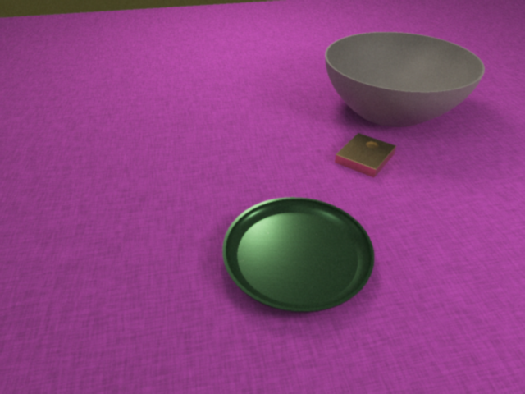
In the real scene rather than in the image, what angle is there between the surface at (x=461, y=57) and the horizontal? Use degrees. About 77 deg
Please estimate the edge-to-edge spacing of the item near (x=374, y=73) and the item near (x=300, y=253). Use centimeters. About 18.2 centimetres
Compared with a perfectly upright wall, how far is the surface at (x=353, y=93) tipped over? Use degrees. About 22 deg
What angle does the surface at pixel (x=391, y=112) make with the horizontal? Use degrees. About 59 deg
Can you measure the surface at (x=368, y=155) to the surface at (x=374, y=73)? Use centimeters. About 24.6 centimetres
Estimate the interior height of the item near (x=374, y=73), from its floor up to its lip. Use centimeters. About 8.4 centimetres
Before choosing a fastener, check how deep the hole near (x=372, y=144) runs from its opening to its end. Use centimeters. About 0.4 centimetres
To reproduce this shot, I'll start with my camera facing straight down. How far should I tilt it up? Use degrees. About 49 deg
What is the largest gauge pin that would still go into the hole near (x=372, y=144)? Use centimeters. About 1.7 centimetres
